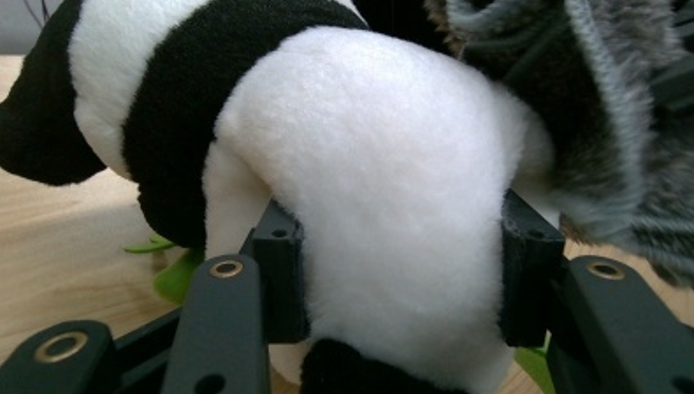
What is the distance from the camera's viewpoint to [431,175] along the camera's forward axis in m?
0.085

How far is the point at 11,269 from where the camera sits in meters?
0.178

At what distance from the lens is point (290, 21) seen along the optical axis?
115mm

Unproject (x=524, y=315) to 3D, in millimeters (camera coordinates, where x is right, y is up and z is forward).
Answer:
(37, -25, 79)

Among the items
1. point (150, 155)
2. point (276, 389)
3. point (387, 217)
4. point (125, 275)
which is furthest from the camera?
point (125, 275)

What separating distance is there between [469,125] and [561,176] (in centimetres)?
4.3

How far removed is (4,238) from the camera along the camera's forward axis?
18.9cm

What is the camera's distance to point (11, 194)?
209 mm

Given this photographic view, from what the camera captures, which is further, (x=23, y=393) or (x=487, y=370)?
(x=487, y=370)

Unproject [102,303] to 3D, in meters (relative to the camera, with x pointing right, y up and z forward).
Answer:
(-0.115, -0.050, 0.179)

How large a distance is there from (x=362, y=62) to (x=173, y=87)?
0.060 metres

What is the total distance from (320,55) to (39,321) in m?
0.169

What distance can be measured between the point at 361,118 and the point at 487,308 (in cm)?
4.9

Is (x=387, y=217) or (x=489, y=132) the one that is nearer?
(x=387, y=217)

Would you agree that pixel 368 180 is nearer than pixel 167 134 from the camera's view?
Yes

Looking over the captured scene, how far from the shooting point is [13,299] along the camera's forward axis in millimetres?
168

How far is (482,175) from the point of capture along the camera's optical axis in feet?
0.280

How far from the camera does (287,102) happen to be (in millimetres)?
98

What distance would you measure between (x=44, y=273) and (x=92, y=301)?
0.092 ft

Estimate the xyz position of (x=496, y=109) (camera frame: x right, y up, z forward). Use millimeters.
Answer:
(42, 24, 106)

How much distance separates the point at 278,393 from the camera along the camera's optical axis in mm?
171

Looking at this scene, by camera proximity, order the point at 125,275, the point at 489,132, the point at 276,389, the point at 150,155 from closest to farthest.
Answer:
the point at 489,132 < the point at 150,155 < the point at 276,389 < the point at 125,275

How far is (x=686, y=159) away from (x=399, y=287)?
10.3 centimetres
